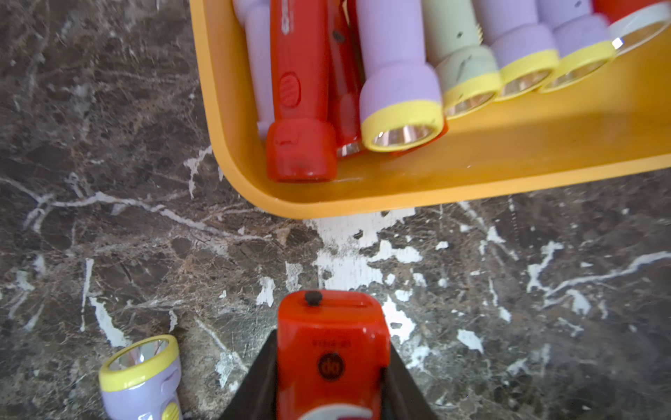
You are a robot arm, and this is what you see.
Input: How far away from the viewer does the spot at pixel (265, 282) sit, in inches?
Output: 7.8 in
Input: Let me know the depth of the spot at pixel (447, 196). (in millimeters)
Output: 136 mm
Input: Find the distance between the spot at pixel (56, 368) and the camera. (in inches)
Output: 7.5 in
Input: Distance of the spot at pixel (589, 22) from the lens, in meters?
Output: 0.168 m
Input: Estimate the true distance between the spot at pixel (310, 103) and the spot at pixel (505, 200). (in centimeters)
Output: 19.1 cm
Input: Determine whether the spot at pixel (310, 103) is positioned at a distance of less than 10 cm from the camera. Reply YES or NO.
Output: NO
